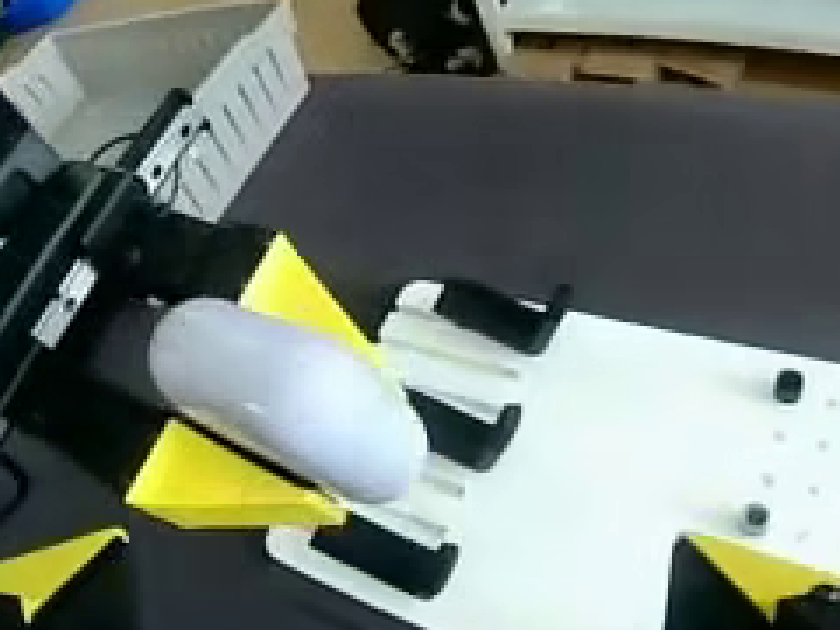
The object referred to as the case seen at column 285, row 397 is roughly 6 cm long.
